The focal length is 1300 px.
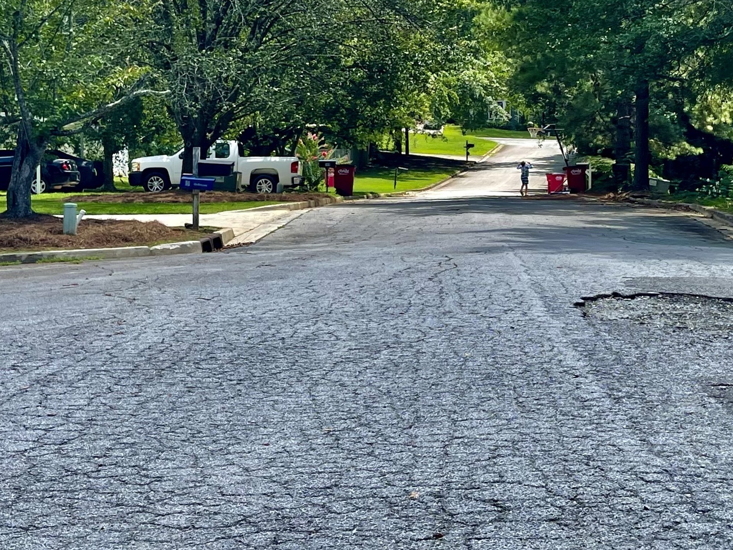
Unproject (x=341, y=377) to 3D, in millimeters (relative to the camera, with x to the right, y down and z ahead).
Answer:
(-140, 597, 7785)

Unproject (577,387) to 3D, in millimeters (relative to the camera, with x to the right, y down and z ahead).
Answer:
(1189, 632, 7307)

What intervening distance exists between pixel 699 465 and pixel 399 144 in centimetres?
7428

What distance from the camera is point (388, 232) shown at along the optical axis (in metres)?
22.4

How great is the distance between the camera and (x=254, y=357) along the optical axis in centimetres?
851

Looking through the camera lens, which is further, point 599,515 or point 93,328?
point 93,328

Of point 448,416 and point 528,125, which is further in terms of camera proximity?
point 528,125

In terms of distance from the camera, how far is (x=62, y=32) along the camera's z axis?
883 inches

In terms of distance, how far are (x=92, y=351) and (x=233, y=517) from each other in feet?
13.0

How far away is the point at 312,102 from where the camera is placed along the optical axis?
128 ft

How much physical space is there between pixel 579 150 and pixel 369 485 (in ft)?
193

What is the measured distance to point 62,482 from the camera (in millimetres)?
5634

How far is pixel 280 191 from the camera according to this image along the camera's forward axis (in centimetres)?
3996

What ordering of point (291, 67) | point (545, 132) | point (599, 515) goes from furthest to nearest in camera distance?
point (545, 132) → point (291, 67) → point (599, 515)

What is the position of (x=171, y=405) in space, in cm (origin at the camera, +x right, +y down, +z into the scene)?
(-102, 68, 709)

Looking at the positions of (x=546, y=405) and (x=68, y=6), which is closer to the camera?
(x=546, y=405)

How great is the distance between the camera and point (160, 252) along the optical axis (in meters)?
19.1

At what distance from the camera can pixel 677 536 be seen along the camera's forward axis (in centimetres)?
467

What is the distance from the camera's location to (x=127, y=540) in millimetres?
4835

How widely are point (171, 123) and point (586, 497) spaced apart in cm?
4208

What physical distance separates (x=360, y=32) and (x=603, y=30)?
25.0 ft

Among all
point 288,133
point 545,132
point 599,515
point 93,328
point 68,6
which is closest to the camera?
point 599,515

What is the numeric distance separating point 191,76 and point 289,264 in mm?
19071
